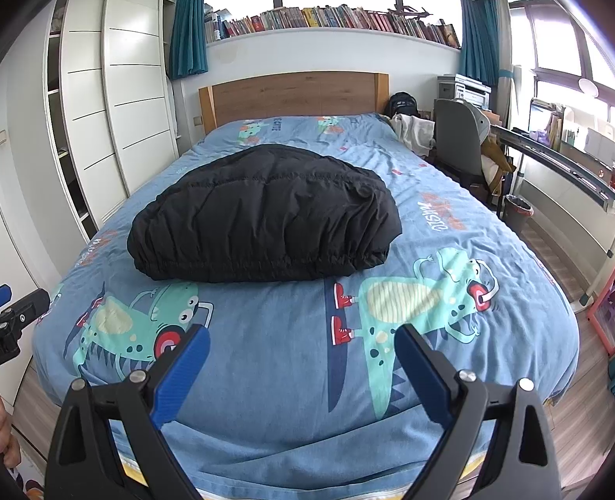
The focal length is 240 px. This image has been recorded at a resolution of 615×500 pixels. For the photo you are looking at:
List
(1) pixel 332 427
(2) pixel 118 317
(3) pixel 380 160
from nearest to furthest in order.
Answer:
1. (1) pixel 332 427
2. (2) pixel 118 317
3. (3) pixel 380 160

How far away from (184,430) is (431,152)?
185.0 cm

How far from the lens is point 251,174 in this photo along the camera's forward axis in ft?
1.402

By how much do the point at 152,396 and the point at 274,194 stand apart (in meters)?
0.357

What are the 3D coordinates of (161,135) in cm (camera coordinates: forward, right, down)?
(143.1, -109.9, -88.1)

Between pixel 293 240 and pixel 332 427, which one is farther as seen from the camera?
pixel 293 240

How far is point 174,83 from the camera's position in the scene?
1.499m

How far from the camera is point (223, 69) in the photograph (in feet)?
4.851

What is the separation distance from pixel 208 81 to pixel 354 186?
194.8 cm

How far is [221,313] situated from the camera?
0.355 metres

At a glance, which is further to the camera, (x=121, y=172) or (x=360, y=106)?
(x=360, y=106)

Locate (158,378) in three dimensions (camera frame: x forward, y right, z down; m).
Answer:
(0.065, -0.053, 0.046)

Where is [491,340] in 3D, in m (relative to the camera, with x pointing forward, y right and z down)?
(0.276, 0.290, 0.138)

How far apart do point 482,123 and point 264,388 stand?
1.561 meters

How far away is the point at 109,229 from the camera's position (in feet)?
2.146

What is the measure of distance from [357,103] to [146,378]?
1.984 meters

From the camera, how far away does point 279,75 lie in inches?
58.93

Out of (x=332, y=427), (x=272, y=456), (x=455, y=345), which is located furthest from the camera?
(x=455, y=345)

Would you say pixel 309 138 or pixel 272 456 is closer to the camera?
pixel 272 456

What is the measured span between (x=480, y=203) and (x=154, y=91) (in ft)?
6.772

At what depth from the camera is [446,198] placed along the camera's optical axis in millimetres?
642

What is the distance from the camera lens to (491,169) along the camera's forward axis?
1034mm

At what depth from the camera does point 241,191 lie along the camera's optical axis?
1.281ft
